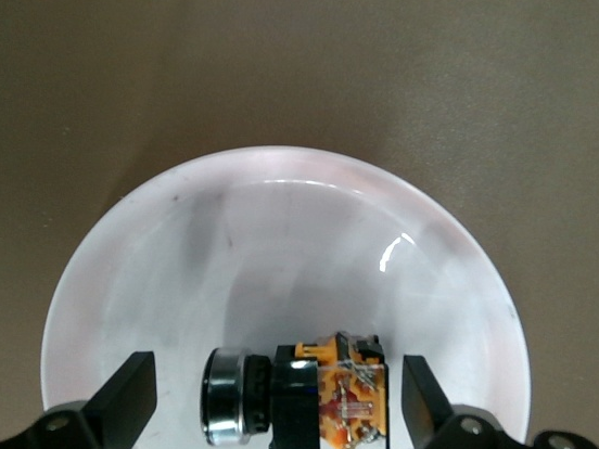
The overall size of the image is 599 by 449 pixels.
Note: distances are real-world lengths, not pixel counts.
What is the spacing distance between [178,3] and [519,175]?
0.490 ft

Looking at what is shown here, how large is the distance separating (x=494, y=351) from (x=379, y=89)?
0.112 m

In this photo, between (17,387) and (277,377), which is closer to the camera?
(277,377)

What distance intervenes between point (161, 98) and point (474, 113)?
0.124 metres

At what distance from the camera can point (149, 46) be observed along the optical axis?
0.165 m

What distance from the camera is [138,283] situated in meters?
0.176

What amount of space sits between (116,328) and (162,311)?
2.1cm

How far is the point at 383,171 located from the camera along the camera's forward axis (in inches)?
5.99

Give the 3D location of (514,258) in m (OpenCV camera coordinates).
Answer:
(0.086, 0.014, 0.166)

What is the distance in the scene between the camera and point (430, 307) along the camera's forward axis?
0.167 meters

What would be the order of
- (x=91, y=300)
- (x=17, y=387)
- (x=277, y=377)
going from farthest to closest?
(x=17, y=387), (x=91, y=300), (x=277, y=377)

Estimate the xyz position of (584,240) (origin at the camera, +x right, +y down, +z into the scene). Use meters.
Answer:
(0.113, 0.006, 0.162)

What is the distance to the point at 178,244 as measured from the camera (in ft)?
0.567

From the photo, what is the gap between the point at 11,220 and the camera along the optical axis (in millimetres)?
182

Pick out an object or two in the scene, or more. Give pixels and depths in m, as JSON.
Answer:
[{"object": "orange switch", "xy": [308, 398], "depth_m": 0.149}]

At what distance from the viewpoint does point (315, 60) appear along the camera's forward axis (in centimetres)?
16.1

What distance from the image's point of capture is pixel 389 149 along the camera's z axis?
163mm

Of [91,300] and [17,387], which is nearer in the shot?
[91,300]
